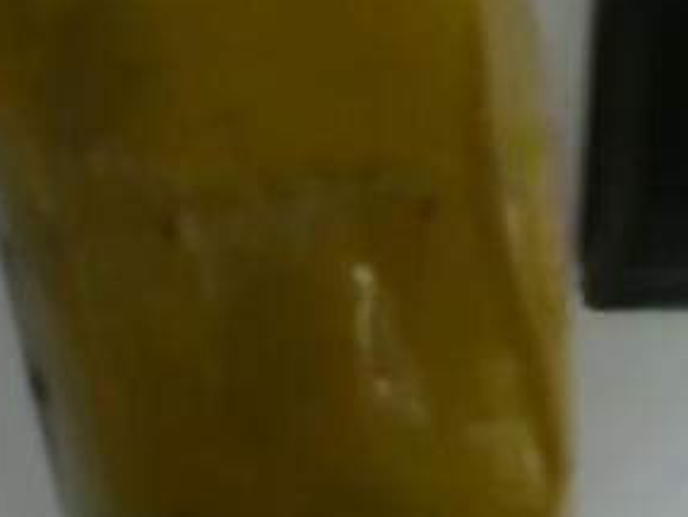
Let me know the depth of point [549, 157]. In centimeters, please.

Approximately 27.2 centimeters.

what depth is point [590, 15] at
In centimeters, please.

Approximately 26.9 centimeters.

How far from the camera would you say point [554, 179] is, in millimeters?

Approximately 272 millimeters.

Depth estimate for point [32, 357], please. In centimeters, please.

Approximately 28.9 centimeters.

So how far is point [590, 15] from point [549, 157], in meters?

Approximately 0.026 meters.

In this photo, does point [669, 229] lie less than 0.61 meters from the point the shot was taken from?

Yep.

